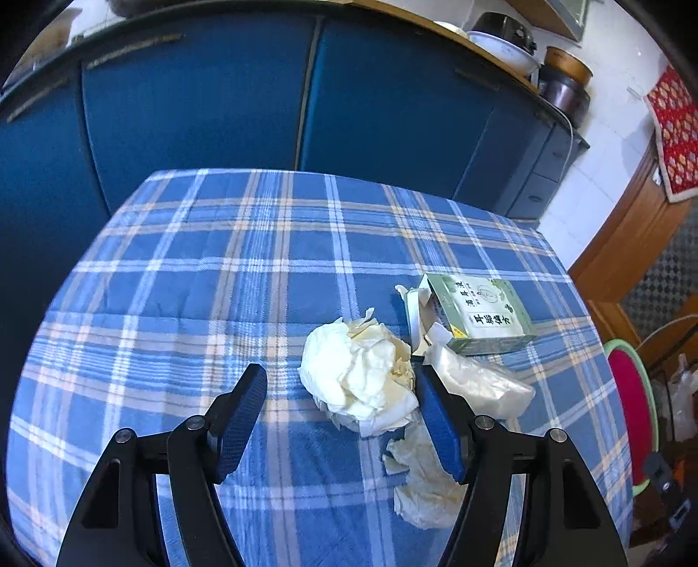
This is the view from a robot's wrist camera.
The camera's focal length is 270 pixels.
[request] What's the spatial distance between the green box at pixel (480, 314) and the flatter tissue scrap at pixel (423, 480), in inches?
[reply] ~4.3 in
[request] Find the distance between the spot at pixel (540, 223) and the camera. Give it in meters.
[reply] ~1.077 m
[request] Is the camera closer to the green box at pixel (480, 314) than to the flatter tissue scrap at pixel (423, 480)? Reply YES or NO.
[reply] NO
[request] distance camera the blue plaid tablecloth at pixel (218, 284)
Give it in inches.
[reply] ~6.9 in
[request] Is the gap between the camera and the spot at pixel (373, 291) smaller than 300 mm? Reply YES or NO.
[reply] YES
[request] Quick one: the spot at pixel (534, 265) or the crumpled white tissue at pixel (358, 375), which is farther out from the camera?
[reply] the spot at pixel (534, 265)
